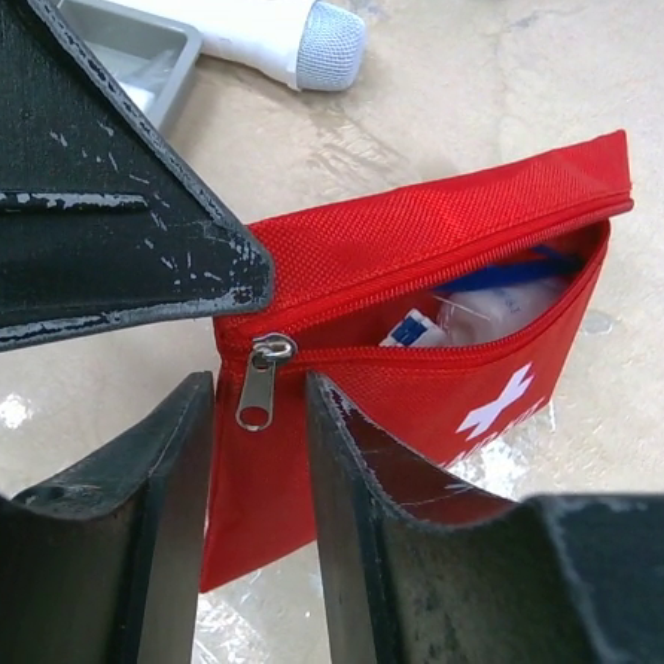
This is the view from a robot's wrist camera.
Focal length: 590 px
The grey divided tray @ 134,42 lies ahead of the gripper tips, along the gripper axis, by 25.6 centimeters.
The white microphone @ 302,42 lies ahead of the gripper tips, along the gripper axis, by 22.4 centimeters.
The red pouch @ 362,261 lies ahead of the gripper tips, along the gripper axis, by 2.4 centimeters.
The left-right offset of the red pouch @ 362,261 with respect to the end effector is 2.6 centimeters right.
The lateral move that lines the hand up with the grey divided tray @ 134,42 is 7.4 centimeters left.
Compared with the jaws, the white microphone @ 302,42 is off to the right.
